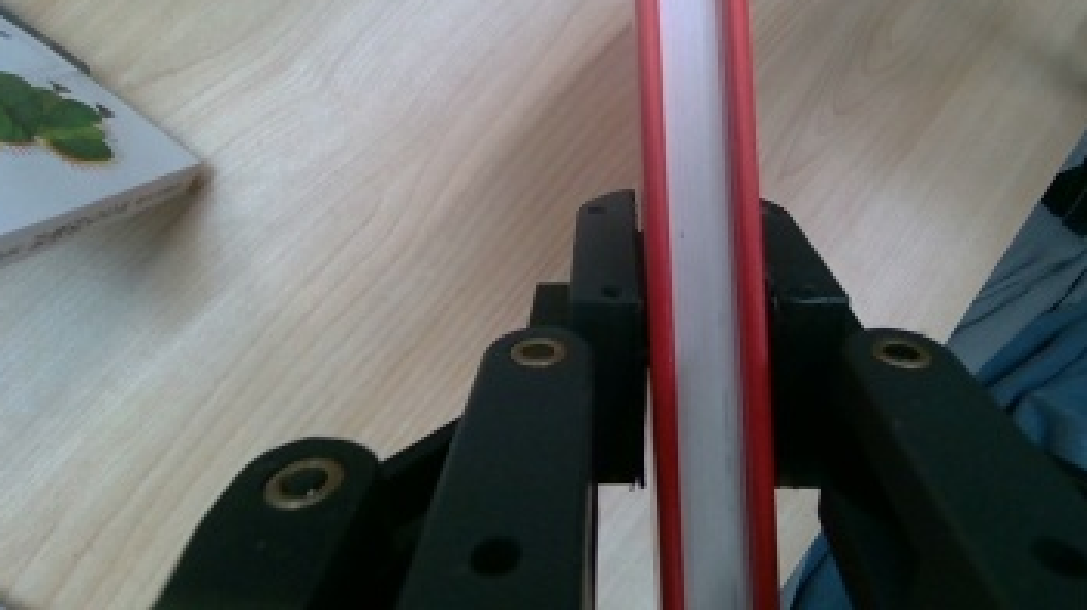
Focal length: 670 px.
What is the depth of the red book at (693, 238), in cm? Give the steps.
Real span ≈ 1.3 cm
Edge pixels: (646, 241), (761, 235)
Span in the image = sqrt((761 - 646)^2 + (241 - 235)^2) = 115 px
Distance = focal length * real span / span in the image = 670 * 1.3 / 115 = 7.6 cm
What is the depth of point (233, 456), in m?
0.256
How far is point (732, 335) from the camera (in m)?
0.077
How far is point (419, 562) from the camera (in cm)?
4.8
